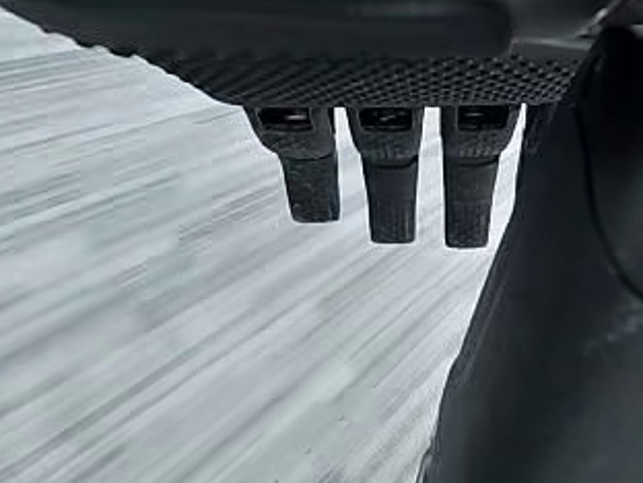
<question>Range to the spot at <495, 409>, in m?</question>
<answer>0.071</answer>
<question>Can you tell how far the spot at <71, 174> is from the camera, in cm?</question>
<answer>62.9</answer>
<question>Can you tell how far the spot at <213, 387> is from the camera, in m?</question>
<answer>0.653</answer>
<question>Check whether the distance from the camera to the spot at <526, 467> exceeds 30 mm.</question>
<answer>yes</answer>
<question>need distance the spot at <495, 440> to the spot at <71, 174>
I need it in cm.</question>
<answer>61.5</answer>
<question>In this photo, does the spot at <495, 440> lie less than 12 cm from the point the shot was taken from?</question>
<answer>yes</answer>
